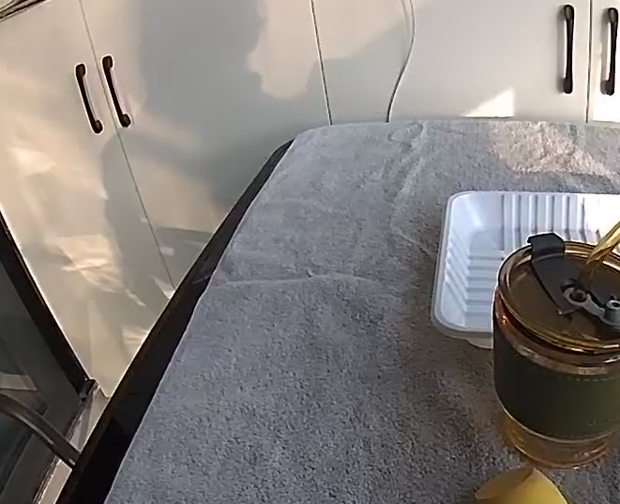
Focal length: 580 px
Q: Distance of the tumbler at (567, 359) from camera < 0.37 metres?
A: Yes.
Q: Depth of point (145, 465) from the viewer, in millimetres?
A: Looks like 365 millimetres.
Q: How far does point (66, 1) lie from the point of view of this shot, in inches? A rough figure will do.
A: Approximately 33 inches.
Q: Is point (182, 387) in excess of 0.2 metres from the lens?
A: Yes.
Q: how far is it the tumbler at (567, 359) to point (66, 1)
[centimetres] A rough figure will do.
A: That's roughly 94 centimetres.
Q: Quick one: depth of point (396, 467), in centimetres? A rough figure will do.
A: Looks like 32 centimetres.
